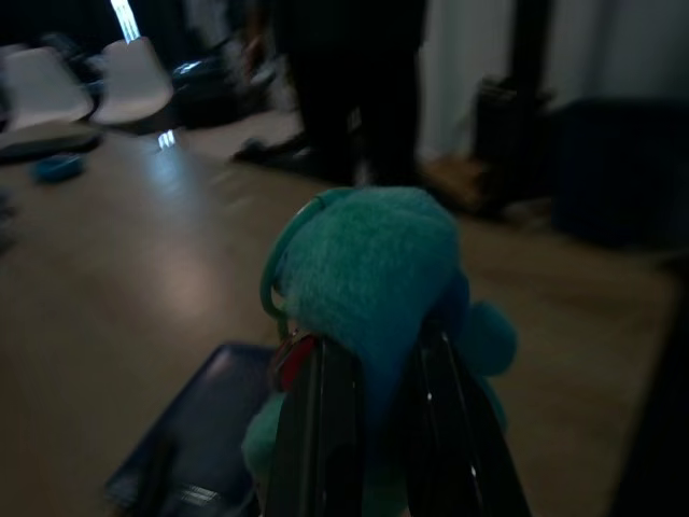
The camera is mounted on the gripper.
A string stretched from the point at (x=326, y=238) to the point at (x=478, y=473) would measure five centimetres.
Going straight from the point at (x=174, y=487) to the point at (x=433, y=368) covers eighteen centimetres.
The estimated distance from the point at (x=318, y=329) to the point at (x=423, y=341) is two centimetres.
